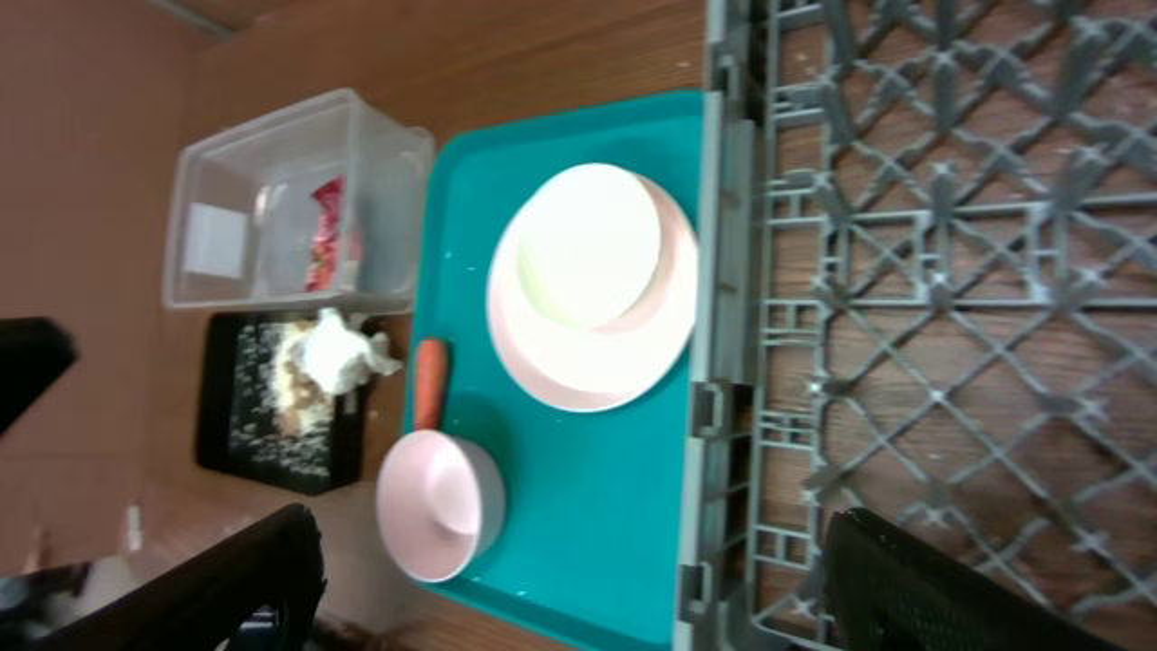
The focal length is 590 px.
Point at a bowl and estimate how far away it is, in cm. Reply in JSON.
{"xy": [440, 480], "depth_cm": 51.1}
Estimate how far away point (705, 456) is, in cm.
30.8
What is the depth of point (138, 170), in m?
0.869
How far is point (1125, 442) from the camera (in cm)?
28.6
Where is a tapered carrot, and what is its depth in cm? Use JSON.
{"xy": [431, 378], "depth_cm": 52.4}
